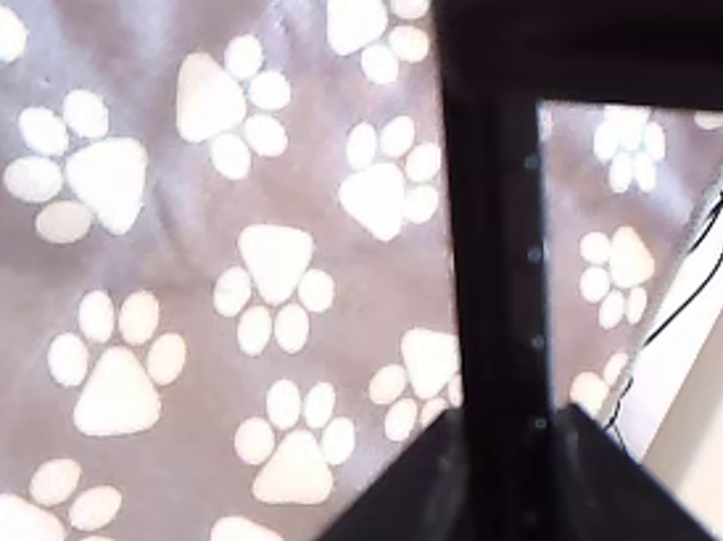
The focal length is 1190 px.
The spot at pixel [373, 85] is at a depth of 30.7 cm.
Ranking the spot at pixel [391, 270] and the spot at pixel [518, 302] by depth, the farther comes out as the spot at pixel [391, 270].
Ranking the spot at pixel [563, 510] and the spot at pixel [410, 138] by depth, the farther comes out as the spot at pixel [410, 138].
